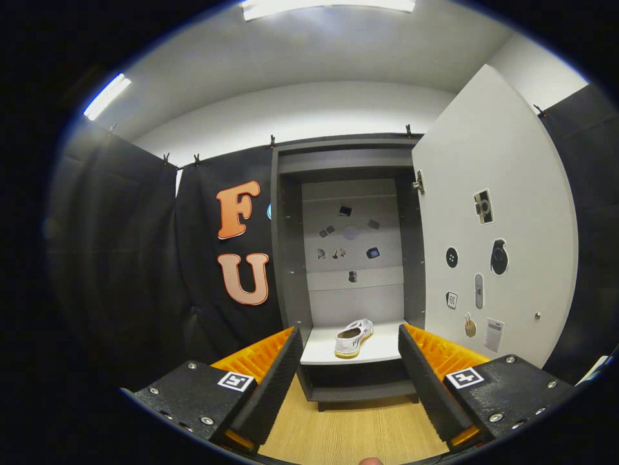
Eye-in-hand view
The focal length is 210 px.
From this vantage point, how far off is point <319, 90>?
about 44.0 in
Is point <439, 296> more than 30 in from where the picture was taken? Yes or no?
no
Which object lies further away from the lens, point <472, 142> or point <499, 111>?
point <472, 142>
